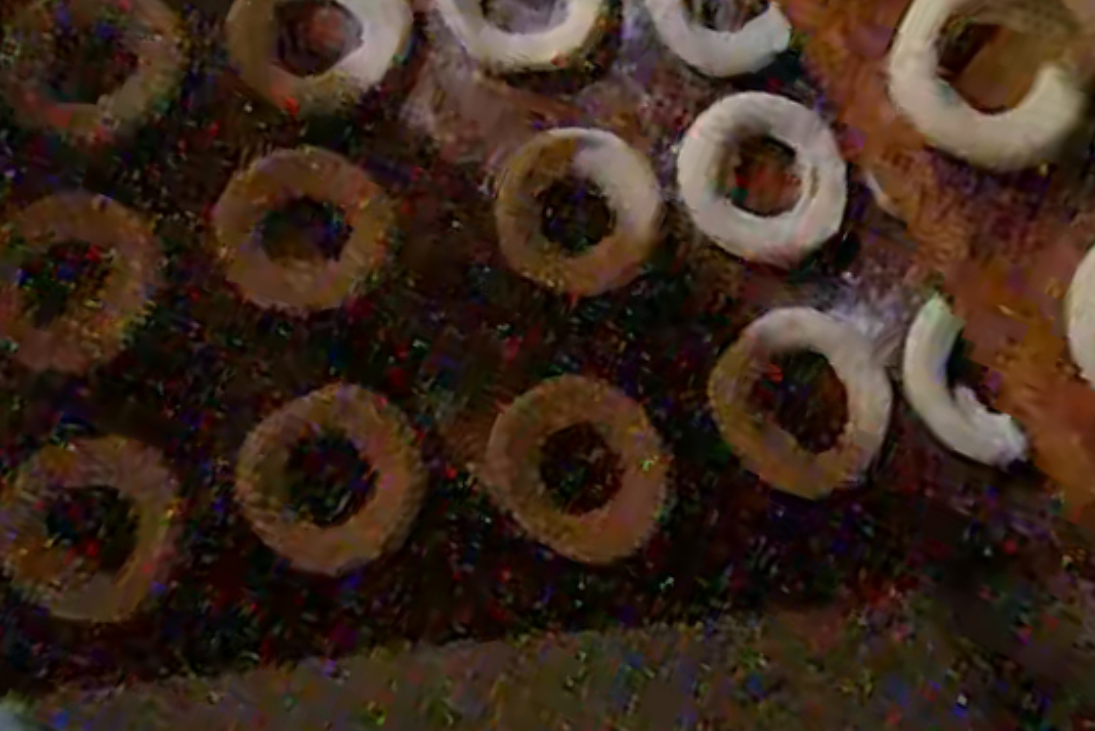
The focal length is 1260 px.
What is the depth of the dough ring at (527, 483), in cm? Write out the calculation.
Edge pixels: (480, 470), (669, 470)
Actual size ≈ 8.3 cm
Size in pixels = 669 - 480 = 189 px
Depth = focal length × actual size / size in pixels = 1260 × 8.3 / 189 = 55.3 cm
